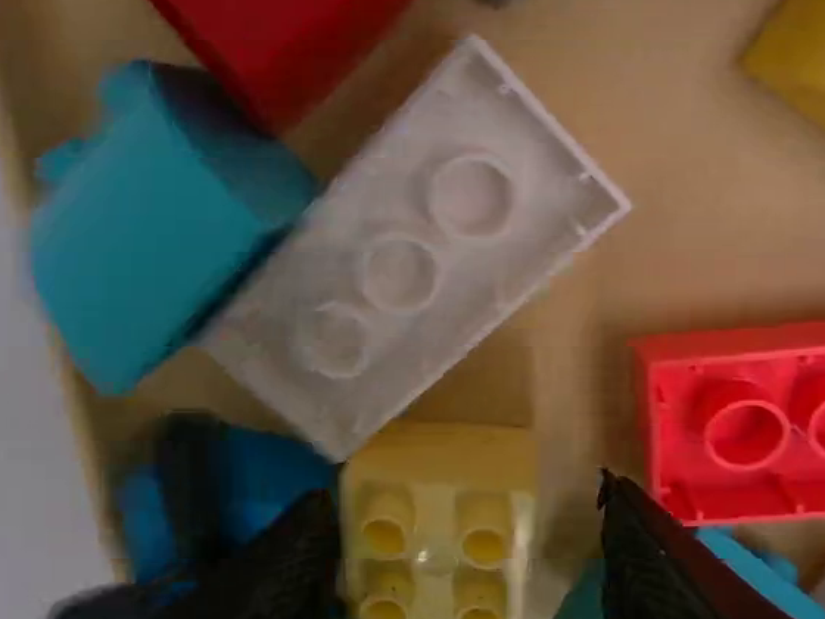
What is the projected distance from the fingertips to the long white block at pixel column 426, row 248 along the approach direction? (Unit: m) About 0.01 meters
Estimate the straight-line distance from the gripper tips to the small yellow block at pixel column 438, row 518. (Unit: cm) About 1 centimeter
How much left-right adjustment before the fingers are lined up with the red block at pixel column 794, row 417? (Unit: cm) Right 5 centimeters
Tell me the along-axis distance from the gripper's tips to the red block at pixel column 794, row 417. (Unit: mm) About 5 millimeters
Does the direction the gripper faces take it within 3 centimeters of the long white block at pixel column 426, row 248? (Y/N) N
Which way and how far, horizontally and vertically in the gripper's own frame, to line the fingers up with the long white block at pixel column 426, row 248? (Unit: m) Left 0.01 meters; up 0.04 meters
